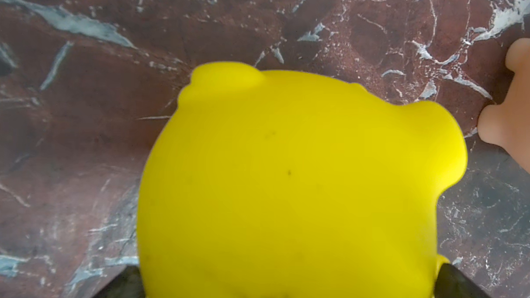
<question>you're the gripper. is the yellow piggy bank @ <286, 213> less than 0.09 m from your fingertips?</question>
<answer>yes</answer>
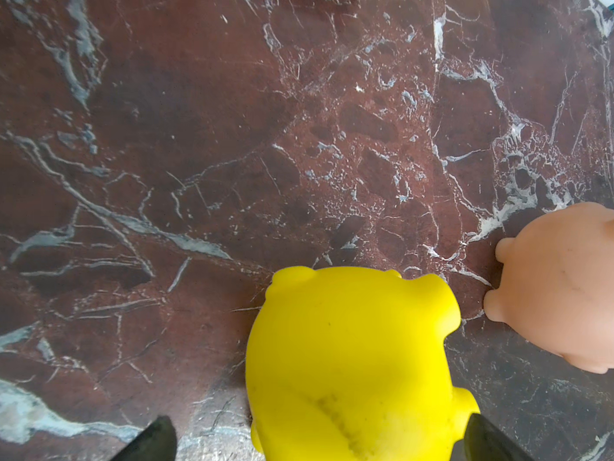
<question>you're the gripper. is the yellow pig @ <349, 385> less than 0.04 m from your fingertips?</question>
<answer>yes</answer>
